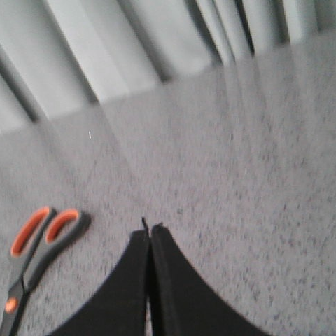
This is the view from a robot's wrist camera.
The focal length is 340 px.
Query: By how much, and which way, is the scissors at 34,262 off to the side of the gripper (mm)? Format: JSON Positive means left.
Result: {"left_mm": 105}
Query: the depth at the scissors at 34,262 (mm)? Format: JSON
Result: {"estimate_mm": 312}
